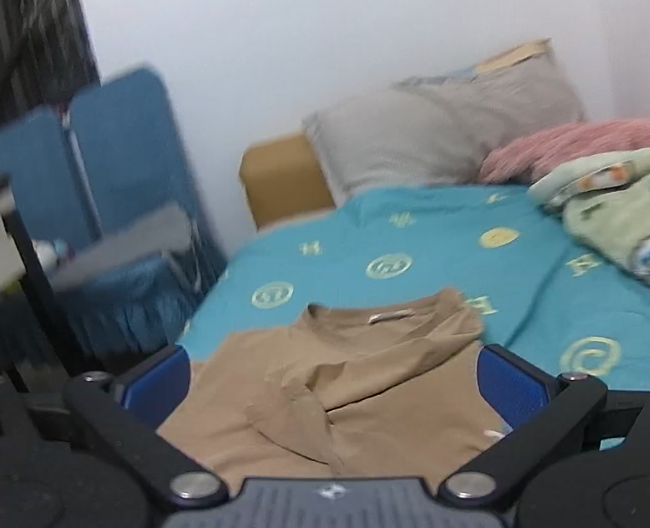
true distance the spot at pixel column 415, row 520 to the spot at pixel column 462, row 61 = 129.9 cm
estimated depth of the spot at pixel column 202, row 396 = 54.6 cm
the spot at pixel column 202, row 396 distance from the spot at pixel column 220, row 90 = 100.8 cm
